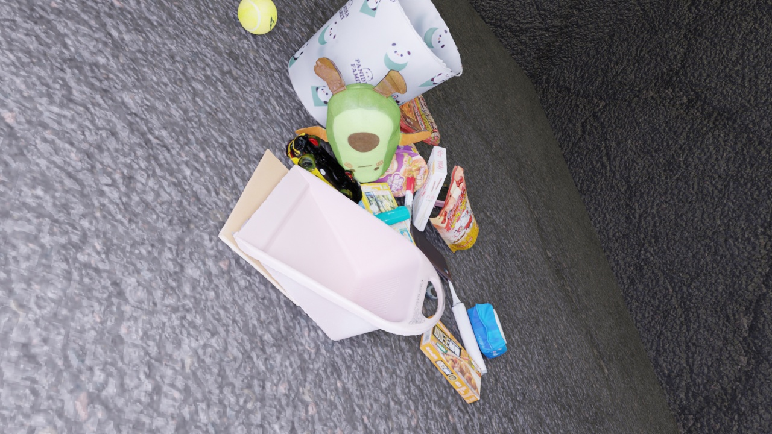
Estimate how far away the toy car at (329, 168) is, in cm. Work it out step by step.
Edge pixels: (286, 145), (362, 193)
Physical size across the view ≈ 14.7 cm
Size in pixels = √((362 − 286)² + (193 − 145)²) = 90 px
Focal length ≈ 550 px
Distance from the camera = focal length × physical size / size in pixels = 550 × 14.7 / 90 = 89.8 cm
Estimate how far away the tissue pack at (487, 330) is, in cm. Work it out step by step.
Edge pixels: (478, 303), (496, 356)
Physical size across the view ≈ 11.1 cm
Size in pixels = √((496 − 478)² + (356 − 303)²) = 56 px
Distance from the camera = focal length × physical size / size in pixels = 550 × 11.1 / 56 = 109.0 cm
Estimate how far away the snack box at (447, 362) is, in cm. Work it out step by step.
Edge pixels: (424, 333), (479, 398)
Physical size across the view ≈ 15.2 cm
Size in pixels = √((479 − 424)² + (398 − 333)²) = 85 px
Distance from the camera = focal length × physical size / size in pixels = 550 × 15.2 / 85 = 98.4 cm
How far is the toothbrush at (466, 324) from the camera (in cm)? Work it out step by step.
Edge pixels: (449, 281), (482, 374)
Physical size across the view ≈ 19.3 cm
Size in pixels = √((482 − 449)² + (374 − 281)²) = 99 px
Distance from the camera = focal length × physical size / size in pixels = 550 × 19.3 / 99 = 107.2 cm
